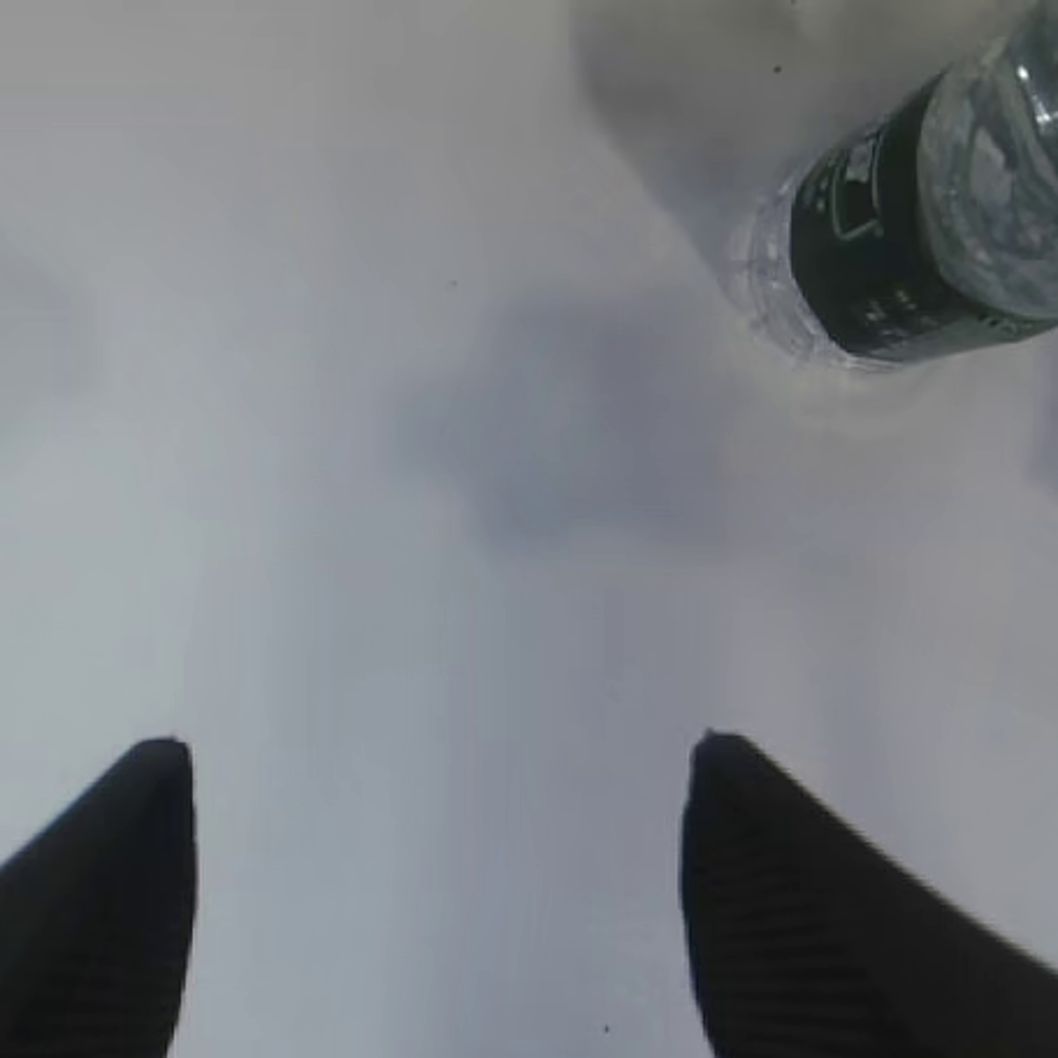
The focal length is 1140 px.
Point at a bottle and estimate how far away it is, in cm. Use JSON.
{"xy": [994, 214], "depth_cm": 20.7}
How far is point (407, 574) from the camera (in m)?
0.281
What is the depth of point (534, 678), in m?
0.286
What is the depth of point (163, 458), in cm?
27.2
